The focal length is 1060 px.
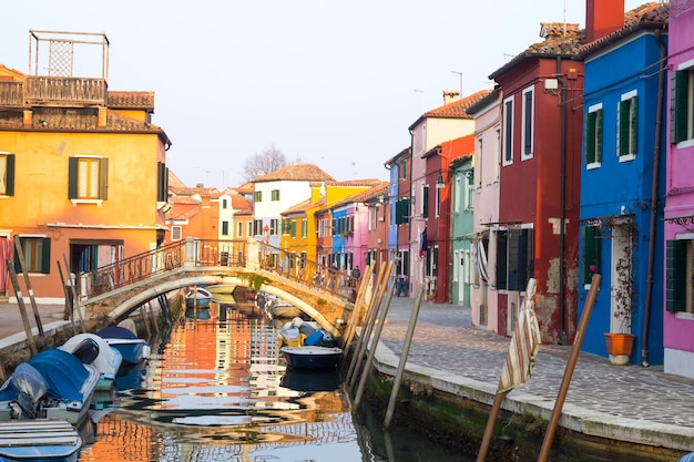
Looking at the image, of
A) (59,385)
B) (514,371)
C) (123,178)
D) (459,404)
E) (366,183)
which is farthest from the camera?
(366,183)

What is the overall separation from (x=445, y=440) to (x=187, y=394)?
8323 millimetres

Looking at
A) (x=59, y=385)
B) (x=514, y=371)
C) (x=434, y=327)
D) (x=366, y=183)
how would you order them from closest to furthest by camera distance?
(x=514, y=371)
(x=59, y=385)
(x=434, y=327)
(x=366, y=183)

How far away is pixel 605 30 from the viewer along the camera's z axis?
2106 centimetres

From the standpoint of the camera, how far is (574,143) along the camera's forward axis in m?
21.0

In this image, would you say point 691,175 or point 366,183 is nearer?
point 691,175

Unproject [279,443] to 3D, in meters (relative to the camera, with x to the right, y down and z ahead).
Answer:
(-1.01, 3.22, 16.02)

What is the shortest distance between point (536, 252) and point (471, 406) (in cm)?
796

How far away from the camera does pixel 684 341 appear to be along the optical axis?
1532 cm

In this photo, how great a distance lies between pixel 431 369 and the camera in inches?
652

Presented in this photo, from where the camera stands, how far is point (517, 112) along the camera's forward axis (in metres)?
22.7

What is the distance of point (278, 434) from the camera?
16.8 metres

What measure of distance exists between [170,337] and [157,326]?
3.37 ft

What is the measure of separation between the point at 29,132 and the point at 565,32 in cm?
2002

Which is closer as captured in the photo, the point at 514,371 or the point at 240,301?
the point at 514,371

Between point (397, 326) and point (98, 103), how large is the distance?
1396 cm

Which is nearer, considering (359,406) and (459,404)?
(459,404)

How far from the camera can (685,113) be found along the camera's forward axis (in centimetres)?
1568

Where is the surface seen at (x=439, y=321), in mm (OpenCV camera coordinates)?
(2582, 2536, 29562)

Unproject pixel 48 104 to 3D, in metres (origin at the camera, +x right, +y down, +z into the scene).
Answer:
(-10.02, -4.24, 35.53)

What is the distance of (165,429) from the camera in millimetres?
17172

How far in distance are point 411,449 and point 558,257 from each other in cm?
744

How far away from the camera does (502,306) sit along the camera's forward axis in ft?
78.5
